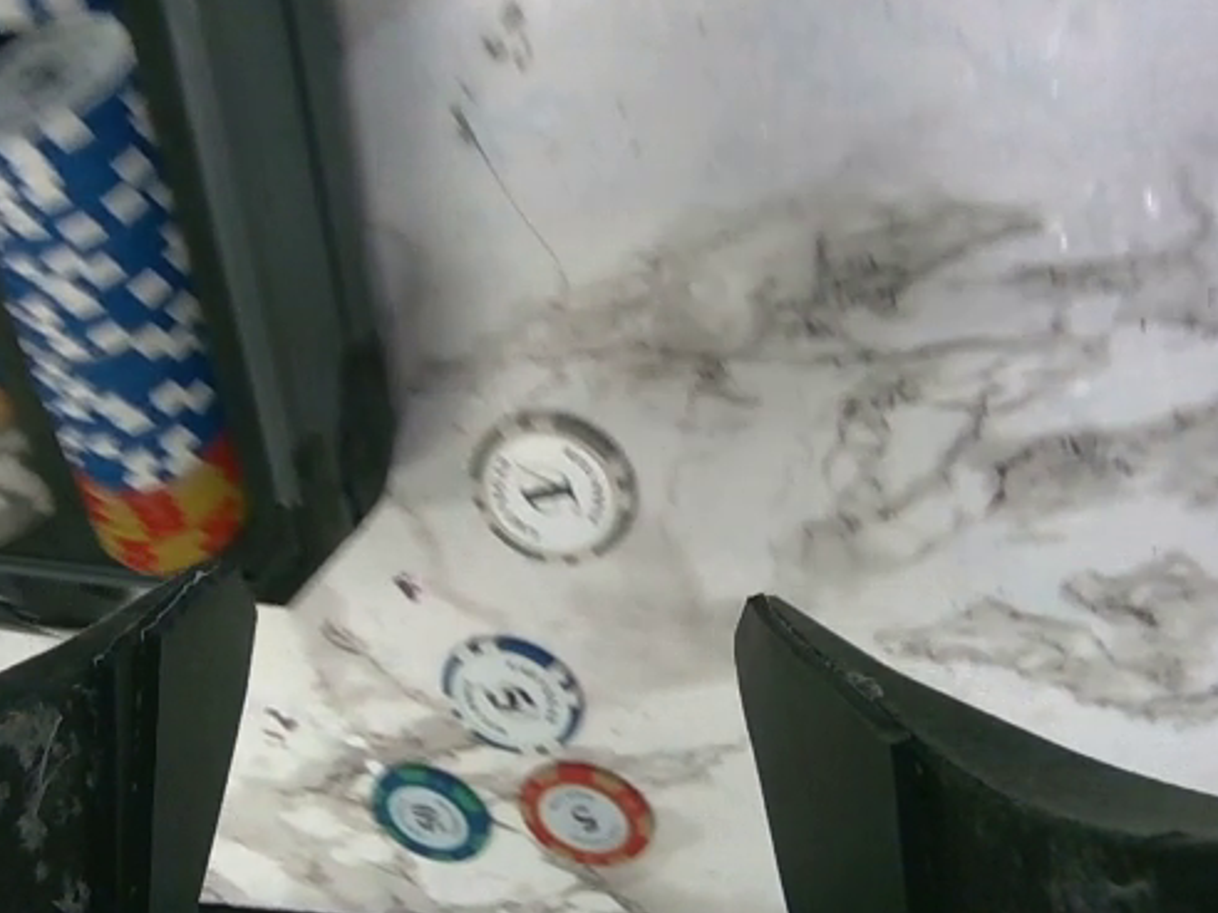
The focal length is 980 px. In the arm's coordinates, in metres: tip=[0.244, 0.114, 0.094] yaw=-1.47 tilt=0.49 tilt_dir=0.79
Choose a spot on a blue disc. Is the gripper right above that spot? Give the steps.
Blue disc: at (425, 807)
Spot straight below the gripper: (620, 406)
Offset right in the image ≈ -0.060 m
Offset up in the image ≈ -0.146 m
Image right, in the arm's axes = (cos(yaw), sin(yaw)) = (cos(-1.47), sin(-1.47)) = (0.101, -0.995)
Image up, in the arm's axes = (-sin(yaw), cos(yaw)) = (0.995, 0.101)
Move = offset right * image right + offset up * image up = -0.060 * (0.101, -0.995) + (-0.146) * (0.995, 0.101) = (-0.151, 0.045) m
New position = tip + move = (0.244, 0.114) + (-0.151, 0.045) = (0.093, 0.159) m
Distance to move = sqrt((-0.151)^2 + 0.045^2) = 0.158 m
Lined up (within 0.02 m)? 0.158 >= 0.02, so no
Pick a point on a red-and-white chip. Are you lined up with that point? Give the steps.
Red-and-white chip: at (584, 815)
Spot straight below the gripper: (620, 406)
Offset right in the image ≈ -0.007 m
Offset up in the image ≈ -0.132 m
Image right, in the arm's axes = (cos(yaw), sin(yaw)) = (cos(-1.47), sin(-1.47)) = (0.101, -0.995)
Image up, in the arm's axes = (-sin(yaw), cos(yaw)) = (0.995, 0.101)
Move = offset right * image right + offset up * image up = -0.007 * (0.101, -0.995) + (-0.132) * (0.995, 0.101) = (-0.132, -0.006) m
New position = tip + move = (0.244, 0.114) + (-0.132, -0.006) = (0.112, 0.108) m
Distance to move = sqrt((-0.132)^2 + (-0.006)^2) = 0.132 m
Lined up (within 0.02 m)? 0.132 >= 0.02, so no
